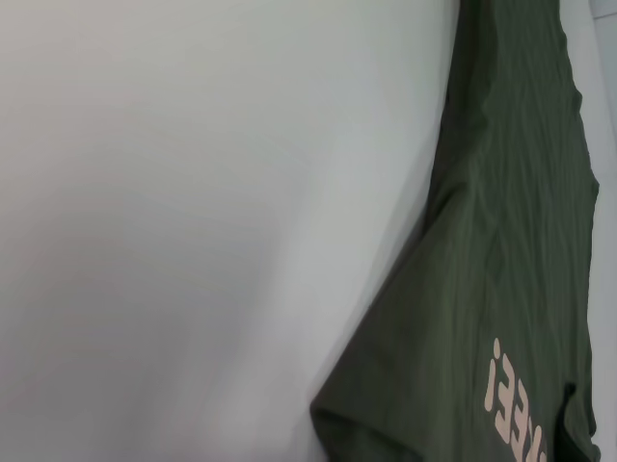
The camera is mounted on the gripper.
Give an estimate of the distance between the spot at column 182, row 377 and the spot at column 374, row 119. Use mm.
~148 mm
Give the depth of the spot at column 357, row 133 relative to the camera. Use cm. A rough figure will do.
It's about 23 cm away.
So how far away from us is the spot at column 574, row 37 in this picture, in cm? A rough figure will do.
The spot at column 574, row 37 sits about 78 cm away.
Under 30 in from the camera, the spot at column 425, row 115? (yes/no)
yes
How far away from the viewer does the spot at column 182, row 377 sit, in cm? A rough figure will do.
14 cm, roughly.
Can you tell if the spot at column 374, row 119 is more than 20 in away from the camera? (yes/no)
no
